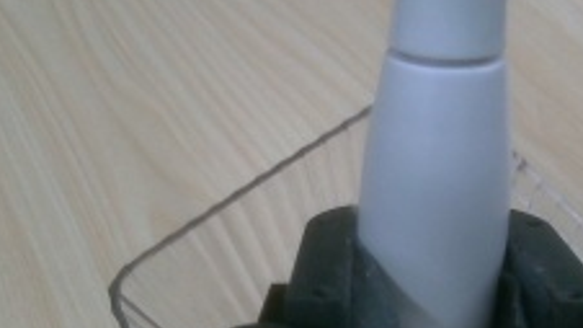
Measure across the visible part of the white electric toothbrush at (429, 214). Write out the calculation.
True span ≈ 2.2 cm
Edge pixels: (359, 214), (506, 214)
Span in pixels = 506 − 359 = 147 px
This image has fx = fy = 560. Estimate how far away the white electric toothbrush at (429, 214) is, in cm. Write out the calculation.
Depth = focal length × true span / span in pixels = 560 × 2.2 / 147 = 8.4 cm
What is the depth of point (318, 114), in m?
0.291
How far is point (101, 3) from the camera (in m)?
0.345
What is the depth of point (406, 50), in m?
0.077
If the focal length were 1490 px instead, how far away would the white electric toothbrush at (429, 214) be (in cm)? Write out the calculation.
Depth = focal length × true span / span in pixels = 1490 × 2.2 / 147 = 22.3 cm
